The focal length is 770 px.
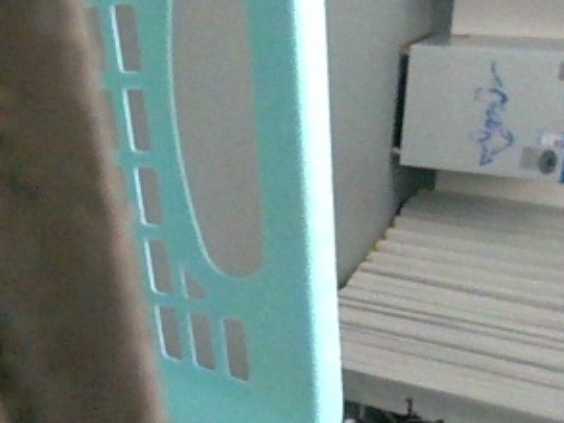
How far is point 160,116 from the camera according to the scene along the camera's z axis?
0.884 ft

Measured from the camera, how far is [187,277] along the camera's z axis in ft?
0.93

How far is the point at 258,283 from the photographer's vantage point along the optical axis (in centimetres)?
26.7

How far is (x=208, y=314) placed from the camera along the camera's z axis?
0.925 feet

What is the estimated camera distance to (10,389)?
71 mm

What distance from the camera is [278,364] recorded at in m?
0.27

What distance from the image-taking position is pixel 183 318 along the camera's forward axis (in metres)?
0.29

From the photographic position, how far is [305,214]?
24.7cm

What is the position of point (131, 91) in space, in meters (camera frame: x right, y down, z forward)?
(-0.053, -0.042, 0.272)

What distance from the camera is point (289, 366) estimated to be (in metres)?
0.27
